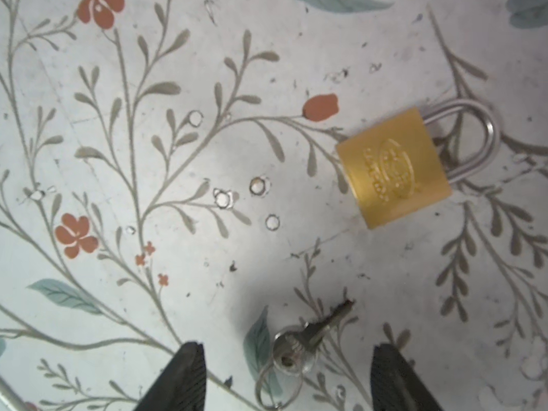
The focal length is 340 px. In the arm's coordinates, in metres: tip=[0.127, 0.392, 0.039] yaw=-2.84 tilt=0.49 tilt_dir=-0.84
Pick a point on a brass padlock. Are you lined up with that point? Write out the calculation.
Brass padlock: at (399, 180)
Going straight down, the gripper lands at: (296, 331)
Error right in the picture ≈ 0.030 m
Error up in the picture ≈ 0.047 m
Picture right, in the arm's axes = (cos(yaw), sin(yaw)) = (cos(-2.84), sin(-2.84)) = (-0.955, -0.297)
Picture up, in the arm's axes = (-sin(yaw), cos(yaw)) = (0.297, -0.955)
Move = error right × picture right + error up × picture up = 0.030 × (-0.955, -0.297) + 0.047 × (0.297, -0.955) = (-0.015, -0.054) m
Goal = tip + move = (0.127, 0.392) + (-0.015, -0.054) = (0.112, 0.338) m
Distance to move = √((-0.015)² + (-0.054)²) = 0.056 m
Lined up (within 0.02 m)? 0.056 ≥ 0.02, so no
